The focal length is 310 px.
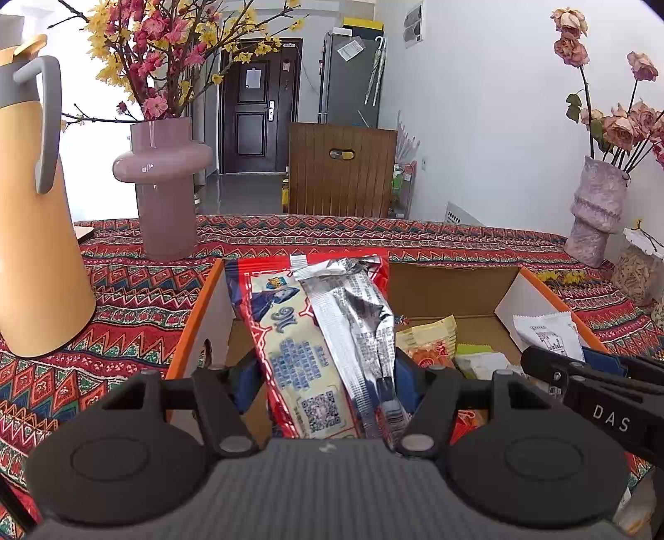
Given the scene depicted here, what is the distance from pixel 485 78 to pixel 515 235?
0.918 metres

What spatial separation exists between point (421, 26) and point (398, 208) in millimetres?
1358

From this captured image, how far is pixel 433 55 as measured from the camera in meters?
1.458

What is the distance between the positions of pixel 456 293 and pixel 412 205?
5.868 ft

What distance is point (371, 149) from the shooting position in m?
1.057

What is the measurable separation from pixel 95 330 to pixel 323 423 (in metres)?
0.282

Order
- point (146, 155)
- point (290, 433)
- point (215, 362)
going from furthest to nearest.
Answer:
1. point (146, 155)
2. point (215, 362)
3. point (290, 433)

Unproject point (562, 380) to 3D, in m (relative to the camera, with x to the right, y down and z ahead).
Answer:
(0.126, 0.056, 0.124)

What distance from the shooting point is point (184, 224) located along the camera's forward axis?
15.86 inches

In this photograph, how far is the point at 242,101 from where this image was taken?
3937 mm

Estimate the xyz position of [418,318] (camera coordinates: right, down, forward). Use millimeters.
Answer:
(97, 44, 320)

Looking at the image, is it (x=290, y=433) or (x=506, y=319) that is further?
(x=506, y=319)

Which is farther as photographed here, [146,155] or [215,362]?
[146,155]

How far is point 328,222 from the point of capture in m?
0.576

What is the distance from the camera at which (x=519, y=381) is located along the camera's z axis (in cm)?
8.1

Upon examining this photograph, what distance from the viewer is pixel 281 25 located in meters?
3.180

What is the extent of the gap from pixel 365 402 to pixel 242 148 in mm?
4768

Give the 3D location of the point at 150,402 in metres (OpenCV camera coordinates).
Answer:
(-0.050, 0.035, 0.072)

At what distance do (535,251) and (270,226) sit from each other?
55.1 cm

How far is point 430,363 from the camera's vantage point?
0.752ft

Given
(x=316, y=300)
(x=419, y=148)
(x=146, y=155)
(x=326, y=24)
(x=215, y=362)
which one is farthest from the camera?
(x=326, y=24)

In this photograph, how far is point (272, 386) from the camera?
4.81 inches

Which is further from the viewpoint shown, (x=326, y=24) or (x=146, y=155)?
(x=326, y=24)
